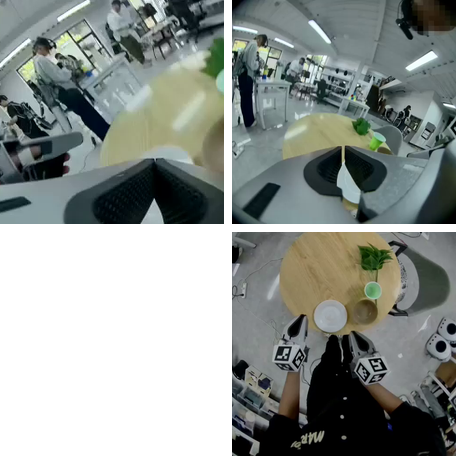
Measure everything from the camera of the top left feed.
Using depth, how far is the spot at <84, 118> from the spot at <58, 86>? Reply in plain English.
It's about 0.48 metres.
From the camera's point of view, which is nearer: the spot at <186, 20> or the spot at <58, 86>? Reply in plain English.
Pretty sure it's the spot at <58, 86>.
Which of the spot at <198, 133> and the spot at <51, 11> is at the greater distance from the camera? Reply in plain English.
The spot at <51, 11> is further.
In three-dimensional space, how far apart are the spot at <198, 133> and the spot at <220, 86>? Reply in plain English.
They're about 0.11 metres apart.
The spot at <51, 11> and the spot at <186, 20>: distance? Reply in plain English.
roughly 3.63 metres
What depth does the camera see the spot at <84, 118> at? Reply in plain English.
Approximately 1.78 metres.
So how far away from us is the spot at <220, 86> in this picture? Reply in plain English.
Roughly 0.17 metres from the viewpoint.
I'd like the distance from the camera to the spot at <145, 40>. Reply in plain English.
2.85 metres from the camera.
